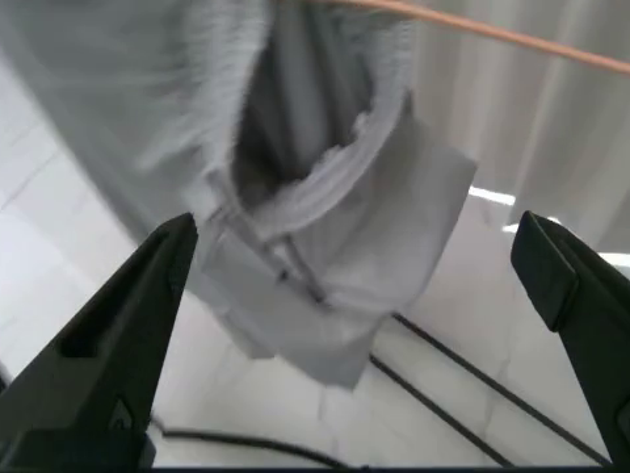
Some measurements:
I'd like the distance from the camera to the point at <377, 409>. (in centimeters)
109 cm.

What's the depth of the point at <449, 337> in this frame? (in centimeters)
117 cm.

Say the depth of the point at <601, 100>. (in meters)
0.98 m.

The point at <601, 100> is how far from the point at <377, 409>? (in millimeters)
922 mm.

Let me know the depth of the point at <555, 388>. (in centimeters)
105 cm.

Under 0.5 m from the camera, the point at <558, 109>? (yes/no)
No.

